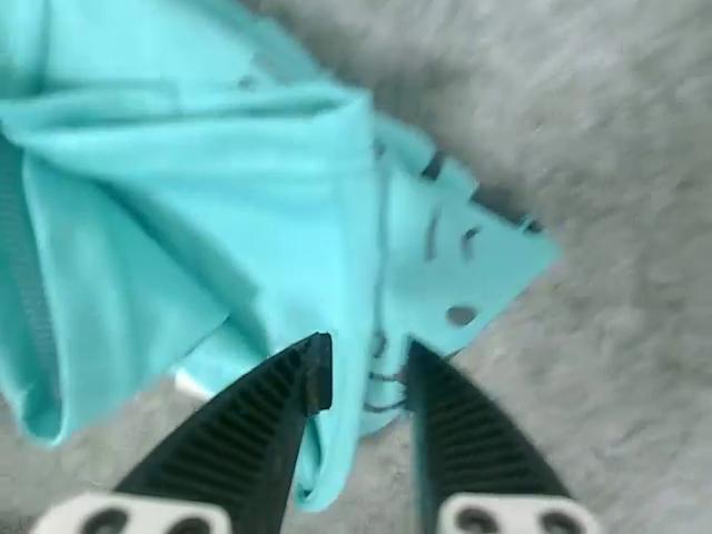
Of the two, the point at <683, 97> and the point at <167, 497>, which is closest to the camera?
The point at <167, 497>.

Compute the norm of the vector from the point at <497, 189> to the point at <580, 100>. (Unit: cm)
Roughly 3.6 centimetres.

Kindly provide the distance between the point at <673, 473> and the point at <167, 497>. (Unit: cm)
Roughly 22.9 centimetres.

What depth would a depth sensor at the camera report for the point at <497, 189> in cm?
Roughly 16.9 centimetres.

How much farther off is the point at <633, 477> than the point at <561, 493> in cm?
Roughly 14.6 centimetres.

